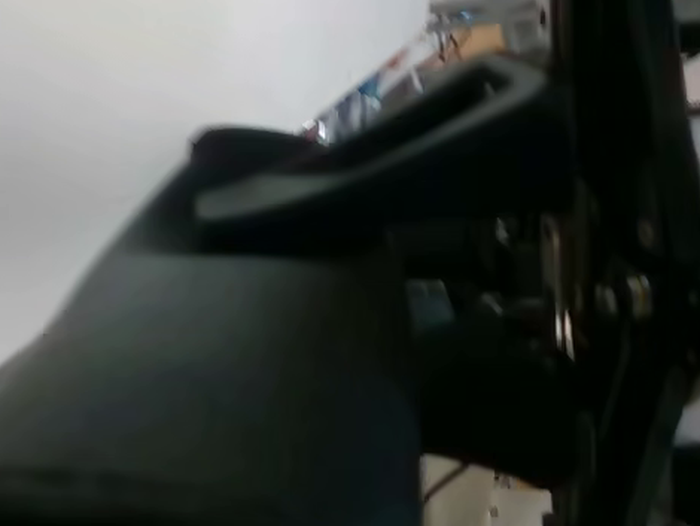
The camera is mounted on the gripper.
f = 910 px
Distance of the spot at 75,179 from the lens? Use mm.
418 mm
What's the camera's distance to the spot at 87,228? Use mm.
425 mm
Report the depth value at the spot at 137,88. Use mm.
455 mm
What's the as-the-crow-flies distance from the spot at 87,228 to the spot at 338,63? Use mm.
274 mm
